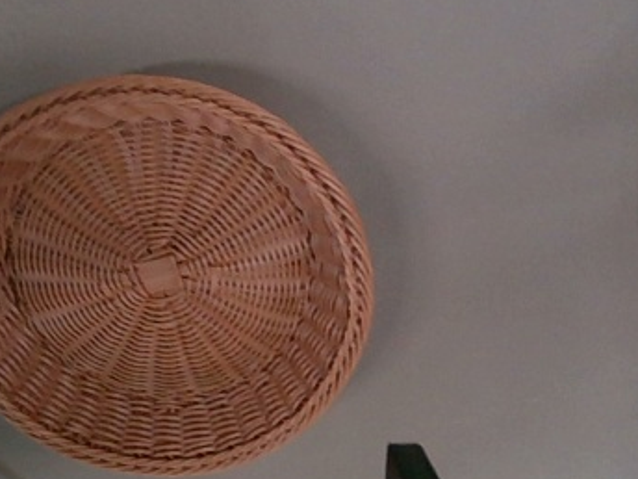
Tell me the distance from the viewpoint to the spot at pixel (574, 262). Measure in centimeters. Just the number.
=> 53.8
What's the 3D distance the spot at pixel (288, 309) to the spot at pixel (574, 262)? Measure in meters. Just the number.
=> 0.212
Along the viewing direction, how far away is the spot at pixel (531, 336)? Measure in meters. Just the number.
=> 0.560
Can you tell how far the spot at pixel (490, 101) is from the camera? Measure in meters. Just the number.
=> 0.487
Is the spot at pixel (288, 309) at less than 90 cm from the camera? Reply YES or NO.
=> YES
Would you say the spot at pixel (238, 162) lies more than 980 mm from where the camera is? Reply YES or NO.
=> NO
